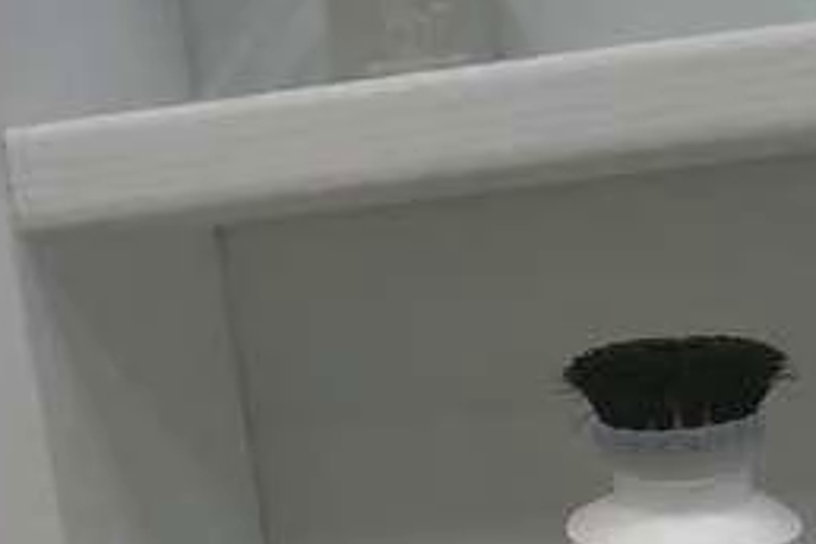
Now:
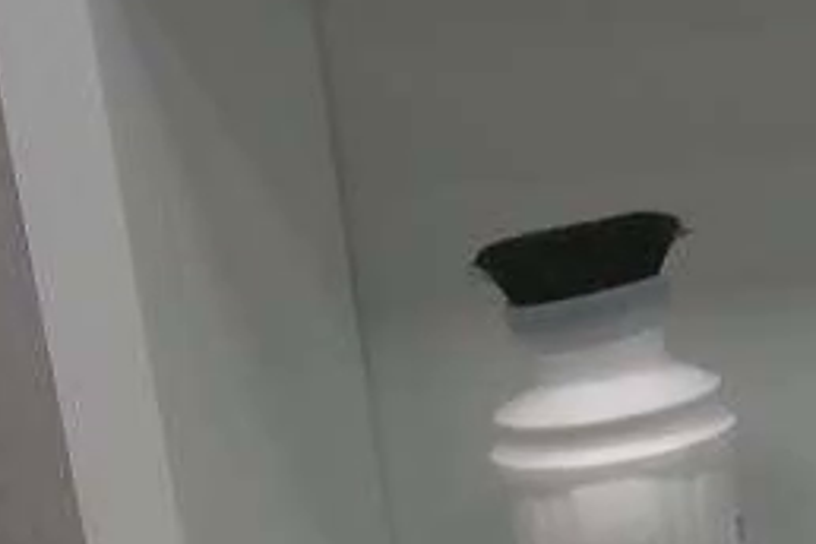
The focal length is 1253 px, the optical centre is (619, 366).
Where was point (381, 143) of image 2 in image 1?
[289, 387]
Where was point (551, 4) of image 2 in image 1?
[445, 264]
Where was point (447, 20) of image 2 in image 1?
[349, 278]
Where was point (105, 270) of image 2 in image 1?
out of view
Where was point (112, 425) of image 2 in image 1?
out of view
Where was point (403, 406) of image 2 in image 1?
out of view
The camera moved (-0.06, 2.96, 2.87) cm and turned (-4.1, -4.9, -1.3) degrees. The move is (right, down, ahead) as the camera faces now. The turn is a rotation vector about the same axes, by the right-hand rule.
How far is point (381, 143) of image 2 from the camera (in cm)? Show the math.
Same point in image 1: (289, 387)
Lens distortion: small
Without the rotation = (289, 387) rotated by (4.1, 4.9, 1.3) degrees = (402, 291)
Disparity in y = 291 - 143 = 148 px
Pixels from centre = 291 - 366 = -75 px
Depth = (focal length × move down - pixels from centre × move ahead) / disparity = (1253 × 2.96 - (-75) × 2.87) / 148 = (3708.88 - (-215.25)) / 148 = 3924.13 / 148 = 26.5 cm
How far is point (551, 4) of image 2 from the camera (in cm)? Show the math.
Same point in image 1: (445, 264)
Lens distortion: small
Without the rotation = (445, 264) rotated by (4.1, 4.9, 1.3) degrees = (556, 171)
Disparity in y = 171 - 4 = 167 px
Pixels from centre = 171 - 366 = -195 px
Depth = (focal length × move down - pixels from centre × move ahead) / disparity = (1253 × 2.96 - (-195) × 2.87) / 167 = (3708.88 - (-559.65)) / 167 = 4268.53 / 167 = 25.6 cm
